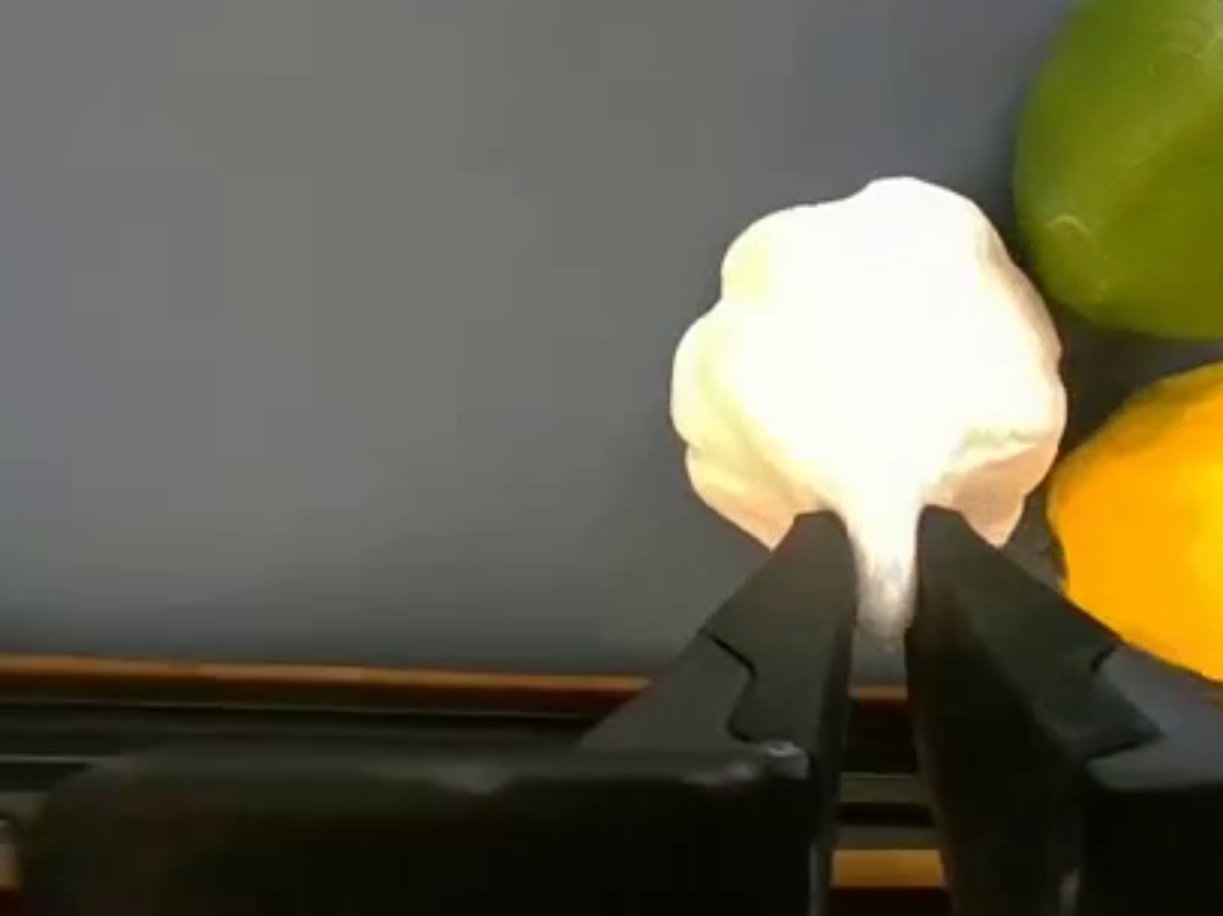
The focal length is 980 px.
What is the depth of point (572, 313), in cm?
17.2
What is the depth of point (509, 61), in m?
0.15
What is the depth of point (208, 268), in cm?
16.2
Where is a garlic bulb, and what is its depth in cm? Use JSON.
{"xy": [869, 394], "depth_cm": 11.0}
